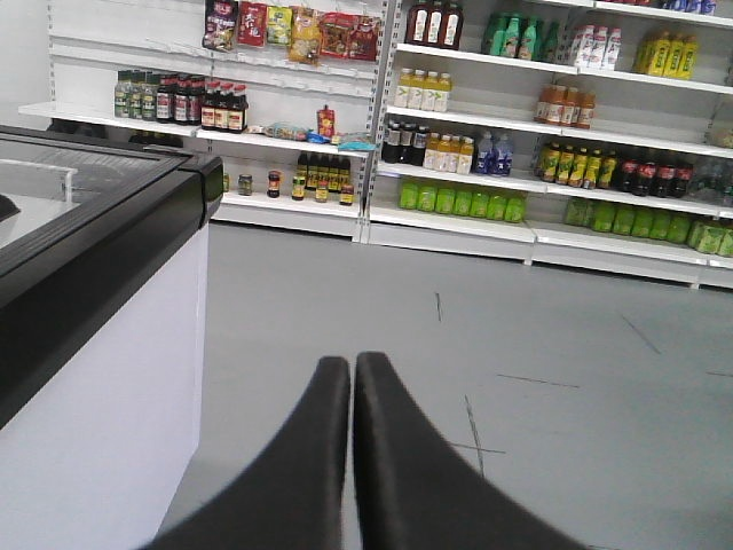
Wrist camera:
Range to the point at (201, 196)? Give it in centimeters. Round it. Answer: around 75 centimeters
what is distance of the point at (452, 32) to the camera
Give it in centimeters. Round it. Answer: around 272 centimeters
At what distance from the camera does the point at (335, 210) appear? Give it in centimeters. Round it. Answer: around 299 centimeters
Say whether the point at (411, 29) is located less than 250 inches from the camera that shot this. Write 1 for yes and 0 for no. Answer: 1
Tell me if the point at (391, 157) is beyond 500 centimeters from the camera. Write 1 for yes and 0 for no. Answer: 0
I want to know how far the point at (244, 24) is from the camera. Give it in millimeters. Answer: around 2976 millimeters
